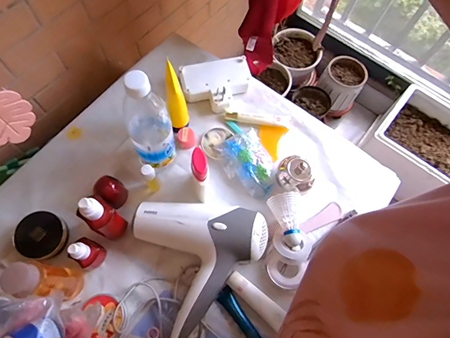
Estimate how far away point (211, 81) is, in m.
0.612
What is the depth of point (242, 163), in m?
0.555
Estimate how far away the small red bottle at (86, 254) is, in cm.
47.7
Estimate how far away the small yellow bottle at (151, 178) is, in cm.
52.7
